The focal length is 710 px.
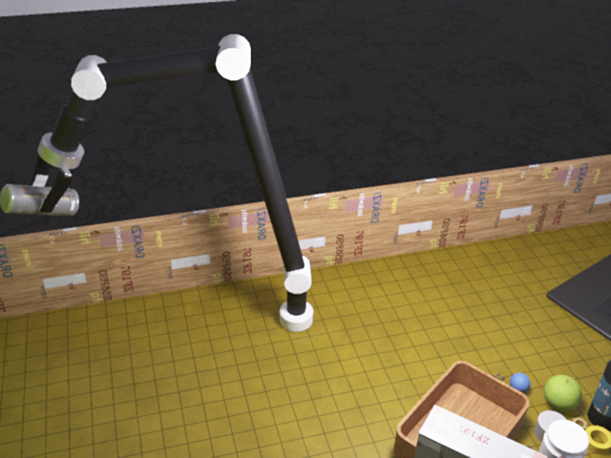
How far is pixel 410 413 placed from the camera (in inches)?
51.35

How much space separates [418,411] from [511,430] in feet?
0.550

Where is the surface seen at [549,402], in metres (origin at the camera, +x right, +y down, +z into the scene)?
(0.472, 0.335, 1.382)

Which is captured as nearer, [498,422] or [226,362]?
[498,422]

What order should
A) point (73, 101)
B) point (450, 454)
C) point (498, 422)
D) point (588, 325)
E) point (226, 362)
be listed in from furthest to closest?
point (588, 325), point (226, 362), point (498, 422), point (73, 101), point (450, 454)

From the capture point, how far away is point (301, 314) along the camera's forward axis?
1543 millimetres

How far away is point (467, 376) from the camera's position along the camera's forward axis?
1419 millimetres

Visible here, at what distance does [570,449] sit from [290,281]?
23.88 inches

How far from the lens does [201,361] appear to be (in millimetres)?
1478

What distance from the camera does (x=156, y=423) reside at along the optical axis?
135.0cm

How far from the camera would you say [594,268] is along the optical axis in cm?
173.3

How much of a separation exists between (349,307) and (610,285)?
62.3 cm

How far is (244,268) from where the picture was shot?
5.479 ft

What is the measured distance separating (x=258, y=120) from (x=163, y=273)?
0.517m

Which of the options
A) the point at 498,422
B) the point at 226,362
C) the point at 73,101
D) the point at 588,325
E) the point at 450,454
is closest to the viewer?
the point at 450,454

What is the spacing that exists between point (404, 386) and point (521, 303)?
39.1 centimetres

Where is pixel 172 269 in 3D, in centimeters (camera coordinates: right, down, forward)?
(-30.1, 9.2, 161.3)

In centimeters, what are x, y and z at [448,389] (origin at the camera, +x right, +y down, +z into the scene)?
(28.6, 32.2, 143.0)

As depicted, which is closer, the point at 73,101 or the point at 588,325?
the point at 73,101

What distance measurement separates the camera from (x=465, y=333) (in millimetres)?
1562

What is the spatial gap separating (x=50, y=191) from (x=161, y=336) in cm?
41.0

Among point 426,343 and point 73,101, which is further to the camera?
point 426,343

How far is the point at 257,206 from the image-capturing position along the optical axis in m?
1.581
